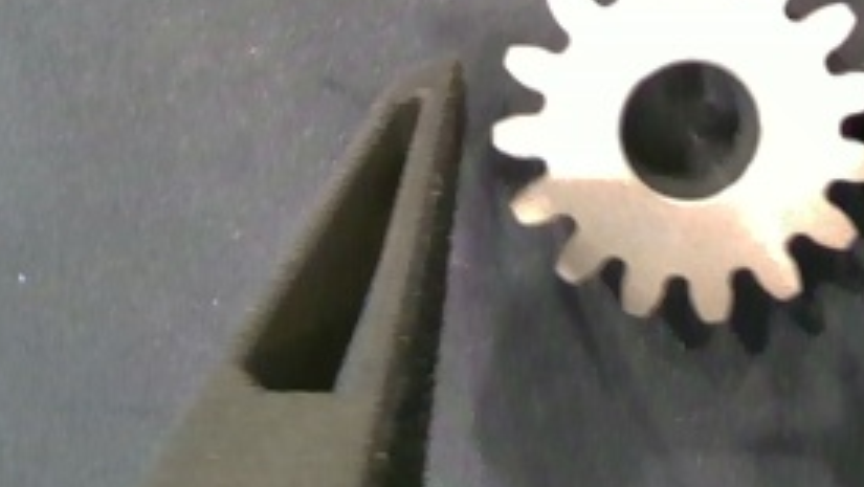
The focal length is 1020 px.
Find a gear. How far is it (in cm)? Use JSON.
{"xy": [692, 221], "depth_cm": 10.6}
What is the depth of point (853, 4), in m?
0.134
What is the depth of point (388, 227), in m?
0.100
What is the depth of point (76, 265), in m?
0.141
